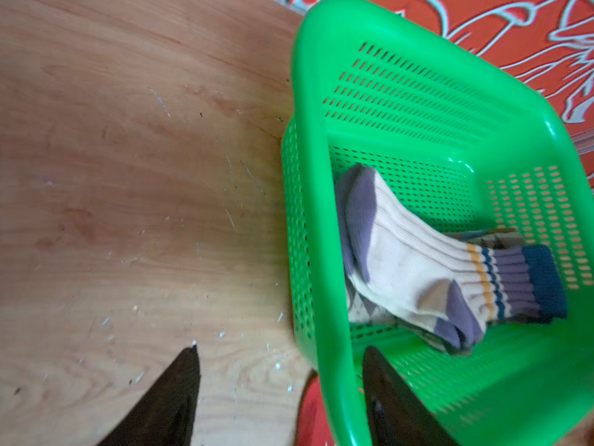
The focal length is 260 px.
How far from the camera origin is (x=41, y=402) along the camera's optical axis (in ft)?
0.407

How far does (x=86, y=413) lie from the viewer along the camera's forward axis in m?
0.132

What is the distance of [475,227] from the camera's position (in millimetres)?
349

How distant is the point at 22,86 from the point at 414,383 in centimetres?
31.6

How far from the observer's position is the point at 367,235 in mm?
173

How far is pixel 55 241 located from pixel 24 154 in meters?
0.052

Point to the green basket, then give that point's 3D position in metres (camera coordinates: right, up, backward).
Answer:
(423, 99), at (0.115, 0.107, -0.245)

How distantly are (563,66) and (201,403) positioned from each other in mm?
633

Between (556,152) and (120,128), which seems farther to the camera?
(556,152)

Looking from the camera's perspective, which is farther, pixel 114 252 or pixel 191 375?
pixel 114 252

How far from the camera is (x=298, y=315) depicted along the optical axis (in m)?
0.185

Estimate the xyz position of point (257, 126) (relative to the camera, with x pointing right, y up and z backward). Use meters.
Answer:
(-0.036, 0.080, -0.223)

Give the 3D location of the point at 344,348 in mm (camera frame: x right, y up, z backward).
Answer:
(21, -53, -121)

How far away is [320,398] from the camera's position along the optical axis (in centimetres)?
20.1

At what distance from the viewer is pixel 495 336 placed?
267mm

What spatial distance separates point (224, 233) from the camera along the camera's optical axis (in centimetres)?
18.9

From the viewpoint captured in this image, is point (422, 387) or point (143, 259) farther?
point (422, 387)

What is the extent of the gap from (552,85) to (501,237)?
1.100 feet
